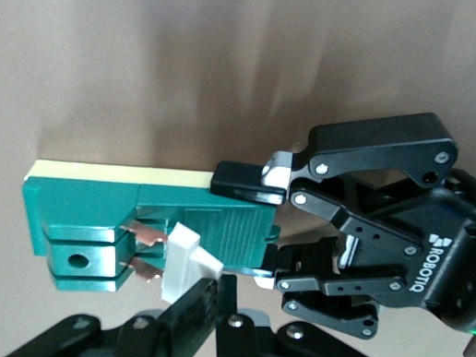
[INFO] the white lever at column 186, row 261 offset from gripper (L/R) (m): 0.010 left
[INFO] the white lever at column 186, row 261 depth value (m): 0.151
